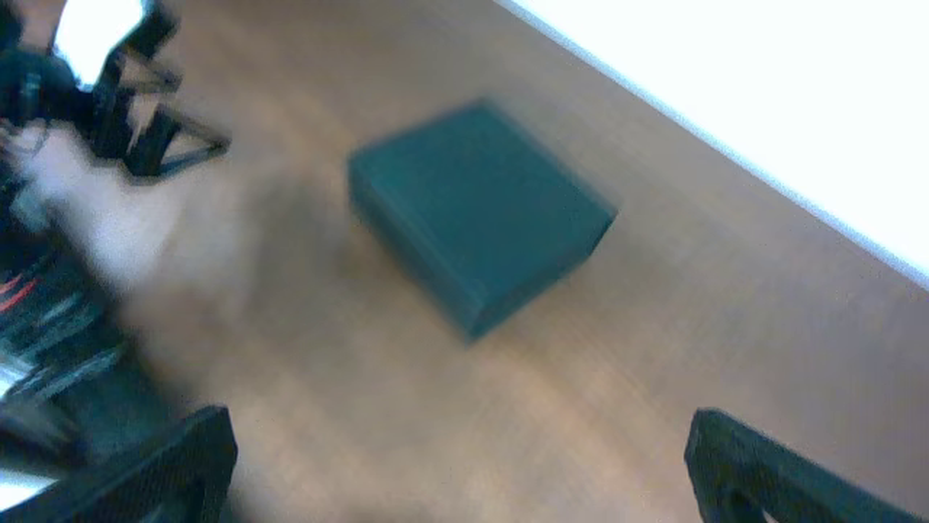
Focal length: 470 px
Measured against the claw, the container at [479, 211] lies right.
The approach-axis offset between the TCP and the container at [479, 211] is 340 millimeters.
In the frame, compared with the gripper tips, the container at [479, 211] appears higher.
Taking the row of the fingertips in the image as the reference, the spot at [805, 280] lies above it.
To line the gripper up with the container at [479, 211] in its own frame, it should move 15 millimeters right and 68 millimeters down.
